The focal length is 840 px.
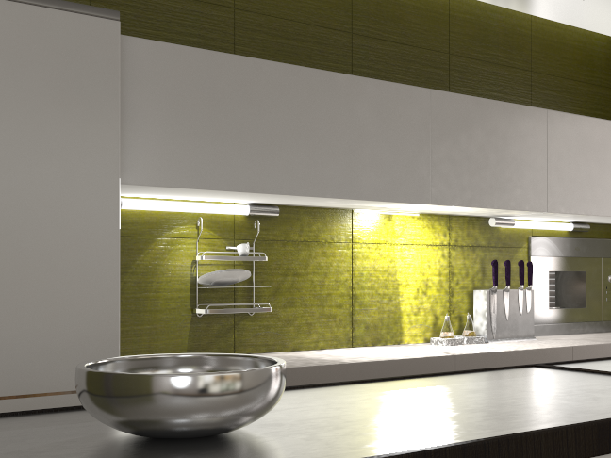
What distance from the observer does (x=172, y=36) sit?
2.92 metres

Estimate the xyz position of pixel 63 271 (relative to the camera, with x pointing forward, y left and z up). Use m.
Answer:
(2.20, 0.63, -0.11)

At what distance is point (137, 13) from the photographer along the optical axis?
2.85 meters

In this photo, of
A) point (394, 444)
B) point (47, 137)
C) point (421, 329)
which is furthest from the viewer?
point (421, 329)

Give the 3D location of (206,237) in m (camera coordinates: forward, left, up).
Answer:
(2.95, 0.34, -0.03)

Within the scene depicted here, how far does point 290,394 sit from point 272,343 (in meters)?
1.42

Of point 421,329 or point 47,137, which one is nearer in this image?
point 47,137

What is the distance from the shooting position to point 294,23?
3.19 metres

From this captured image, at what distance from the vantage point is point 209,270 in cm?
295

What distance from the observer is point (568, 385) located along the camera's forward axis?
1.75m

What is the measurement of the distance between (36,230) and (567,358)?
2.11m

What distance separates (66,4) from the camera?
2.24 metres

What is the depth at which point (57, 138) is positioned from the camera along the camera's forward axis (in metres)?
2.21

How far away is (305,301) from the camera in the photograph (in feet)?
10.4

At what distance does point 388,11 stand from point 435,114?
59 centimetres

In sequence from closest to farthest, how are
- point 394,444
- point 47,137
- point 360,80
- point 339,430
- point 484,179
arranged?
1. point 394,444
2. point 339,430
3. point 47,137
4. point 360,80
5. point 484,179

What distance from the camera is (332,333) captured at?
10.6 feet

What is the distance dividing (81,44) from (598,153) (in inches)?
91.5

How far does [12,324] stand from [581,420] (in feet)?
4.69

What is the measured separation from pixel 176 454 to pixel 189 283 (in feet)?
5.97

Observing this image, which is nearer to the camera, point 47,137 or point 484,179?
point 47,137

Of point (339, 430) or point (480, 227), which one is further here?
point (480, 227)

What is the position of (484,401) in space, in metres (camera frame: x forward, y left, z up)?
(1.54, -0.33, -0.32)
